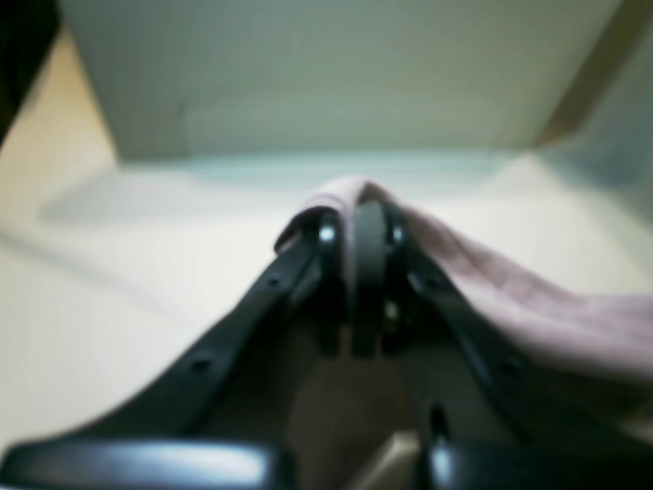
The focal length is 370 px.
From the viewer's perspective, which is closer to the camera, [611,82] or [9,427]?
[9,427]

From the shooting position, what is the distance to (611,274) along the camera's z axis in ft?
1.656

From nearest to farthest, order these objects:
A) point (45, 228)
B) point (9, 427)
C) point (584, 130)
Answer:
point (9, 427)
point (45, 228)
point (584, 130)

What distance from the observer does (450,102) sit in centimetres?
59.0

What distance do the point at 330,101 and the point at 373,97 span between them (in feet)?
0.222

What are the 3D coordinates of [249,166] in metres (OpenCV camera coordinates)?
(-0.123, -0.127, 0.610)

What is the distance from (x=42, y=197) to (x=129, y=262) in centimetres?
18.8

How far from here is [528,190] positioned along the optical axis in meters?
0.614

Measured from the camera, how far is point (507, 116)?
0.625 metres

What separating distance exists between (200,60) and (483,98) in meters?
0.434

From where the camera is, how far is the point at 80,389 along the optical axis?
0.376 meters

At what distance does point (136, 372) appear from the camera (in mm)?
388

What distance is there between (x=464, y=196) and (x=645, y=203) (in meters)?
0.334

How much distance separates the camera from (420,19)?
0.492 metres

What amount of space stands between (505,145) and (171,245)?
59.4 centimetres

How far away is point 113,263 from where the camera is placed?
0.475m

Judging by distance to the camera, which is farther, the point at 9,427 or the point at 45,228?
the point at 45,228

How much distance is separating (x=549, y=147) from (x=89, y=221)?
0.799 metres

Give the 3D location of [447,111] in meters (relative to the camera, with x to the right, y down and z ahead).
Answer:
(0.202, -0.222, 0.603)

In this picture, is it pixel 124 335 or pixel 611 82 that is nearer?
pixel 124 335

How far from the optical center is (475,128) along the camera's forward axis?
2.082ft

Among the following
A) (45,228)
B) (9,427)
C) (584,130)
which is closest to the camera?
(9,427)

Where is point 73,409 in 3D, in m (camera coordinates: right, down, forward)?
(-0.237, 0.155, 0.364)
